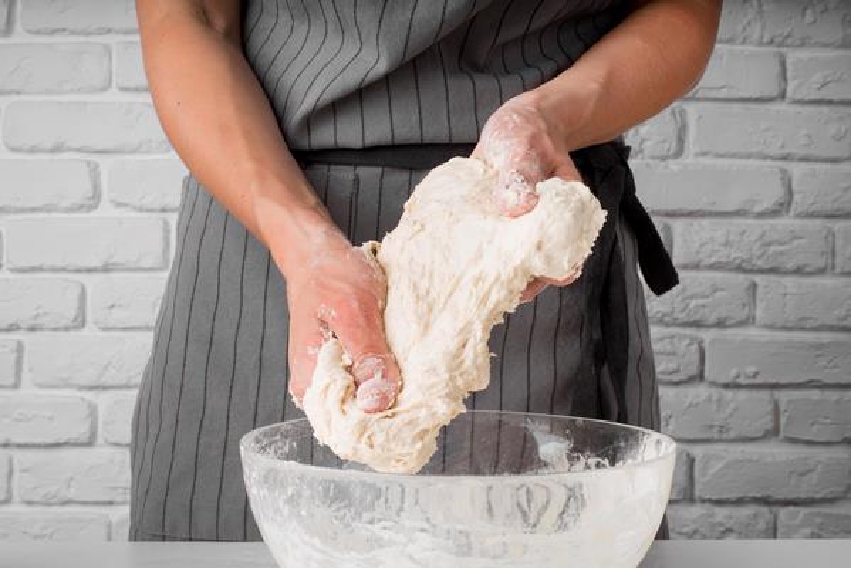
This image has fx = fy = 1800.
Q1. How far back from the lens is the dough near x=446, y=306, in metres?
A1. 1.275 metres

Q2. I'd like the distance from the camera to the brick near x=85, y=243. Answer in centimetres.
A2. 230.9 centimetres

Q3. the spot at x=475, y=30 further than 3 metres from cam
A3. No

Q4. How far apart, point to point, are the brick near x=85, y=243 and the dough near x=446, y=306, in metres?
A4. 1.131 metres

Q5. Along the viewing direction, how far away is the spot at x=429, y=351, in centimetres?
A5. 125.3 centimetres

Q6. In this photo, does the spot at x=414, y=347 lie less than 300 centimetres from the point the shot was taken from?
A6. Yes

